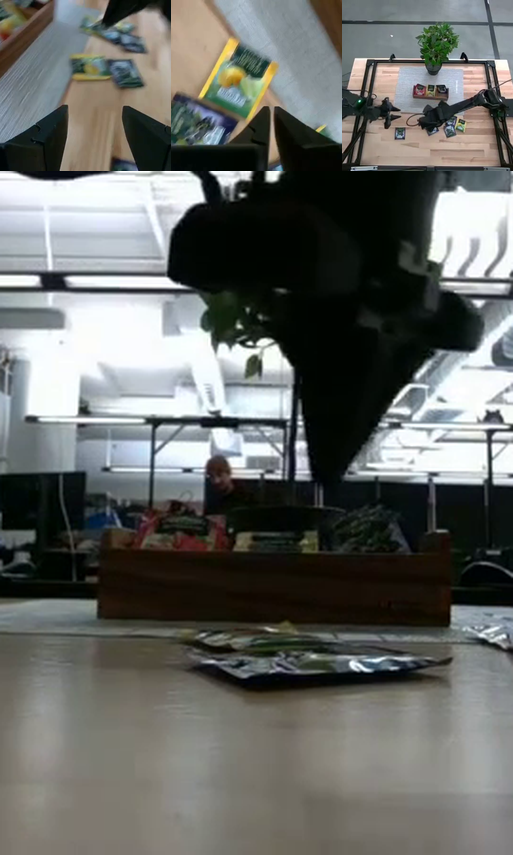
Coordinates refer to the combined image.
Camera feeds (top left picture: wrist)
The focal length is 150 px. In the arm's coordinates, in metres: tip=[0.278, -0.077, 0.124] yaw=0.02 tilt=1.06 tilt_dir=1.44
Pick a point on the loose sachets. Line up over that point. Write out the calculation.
Loose sachets: at (88, 66)
Where the gripper would land: (68, 160)
Gap right in the picture ≈ 0.028 m
Gap up in the picture ≈ 0.174 m
Picture right, in the arm's axes = (cos(yaw), sin(yaw)) = (cos(0.02), sin(0.02)) = (1.000, 0.020)
Picture up, in the arm's axes = (-sin(yaw), cos(yaw)) = (-0.020, 1.000)
Move = gap right × picture right + gap up × picture up = 0.028 × (1.000, 0.020) + 0.174 × (-0.020, 1.000) = (0.025, 0.175) m
Target = tip + move = (0.278, -0.077) + (0.025, 0.175) = (0.303, 0.098) m
Distance to move = √(0.025² + 0.175²) = 0.177 m
Lined up before the move (within 0.02 m)? 0.177 ≥ 0.02, so no
